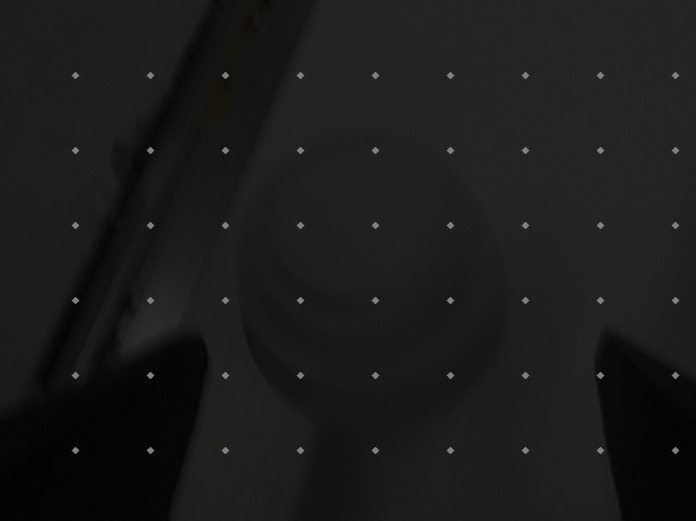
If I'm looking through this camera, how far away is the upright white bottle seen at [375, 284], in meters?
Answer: 0.234 m.
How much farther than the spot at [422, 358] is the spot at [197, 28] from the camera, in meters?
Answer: 0.038 m.
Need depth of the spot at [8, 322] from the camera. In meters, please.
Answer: 0.238 m.
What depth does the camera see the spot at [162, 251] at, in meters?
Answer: 0.245 m.
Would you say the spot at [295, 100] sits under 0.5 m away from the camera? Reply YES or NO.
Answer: YES.
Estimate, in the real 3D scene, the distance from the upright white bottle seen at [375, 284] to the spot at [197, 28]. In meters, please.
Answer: 0.114 m.
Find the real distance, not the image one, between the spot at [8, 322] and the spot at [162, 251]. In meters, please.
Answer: 0.052 m.
